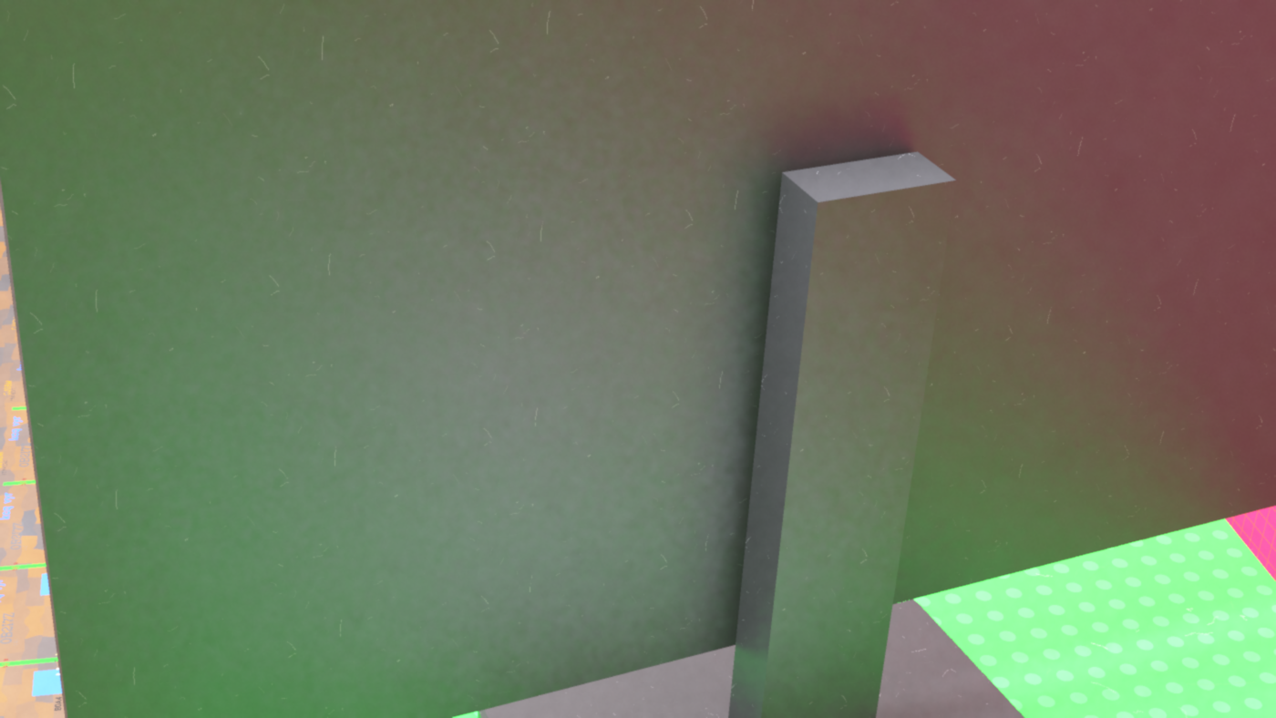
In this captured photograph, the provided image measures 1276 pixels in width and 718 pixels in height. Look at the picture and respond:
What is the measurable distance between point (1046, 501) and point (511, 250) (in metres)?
0.292

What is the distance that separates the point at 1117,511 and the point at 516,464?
0.295m

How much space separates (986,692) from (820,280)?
10.67 inches

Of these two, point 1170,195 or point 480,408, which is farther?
point 1170,195

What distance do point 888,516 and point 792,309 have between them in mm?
105

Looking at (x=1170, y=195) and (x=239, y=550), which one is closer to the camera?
(x=239, y=550)

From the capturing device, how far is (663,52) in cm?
62.6

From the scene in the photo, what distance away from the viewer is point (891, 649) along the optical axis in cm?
87.6

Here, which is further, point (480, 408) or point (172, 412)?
point (480, 408)

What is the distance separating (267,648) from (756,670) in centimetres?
19.6

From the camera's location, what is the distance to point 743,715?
0.778m

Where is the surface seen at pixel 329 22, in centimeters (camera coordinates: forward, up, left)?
(57.2, 10.0, 9.1)

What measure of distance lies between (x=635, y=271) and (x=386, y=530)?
12.5 centimetres

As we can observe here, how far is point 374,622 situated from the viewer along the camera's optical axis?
690mm

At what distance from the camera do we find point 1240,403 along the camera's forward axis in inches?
32.93

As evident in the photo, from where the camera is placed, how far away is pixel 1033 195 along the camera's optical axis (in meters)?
0.726

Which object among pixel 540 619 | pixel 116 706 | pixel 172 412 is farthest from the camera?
pixel 540 619

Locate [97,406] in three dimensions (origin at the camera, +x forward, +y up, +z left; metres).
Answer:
(0.601, -0.015, 0.168)

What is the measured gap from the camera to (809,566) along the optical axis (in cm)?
73.2

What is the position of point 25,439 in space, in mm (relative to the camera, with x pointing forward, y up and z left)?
(2370, -99, 751)

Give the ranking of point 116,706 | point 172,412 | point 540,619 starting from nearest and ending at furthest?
point 172,412 → point 116,706 → point 540,619

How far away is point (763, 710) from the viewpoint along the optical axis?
761mm

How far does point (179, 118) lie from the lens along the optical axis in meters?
0.566
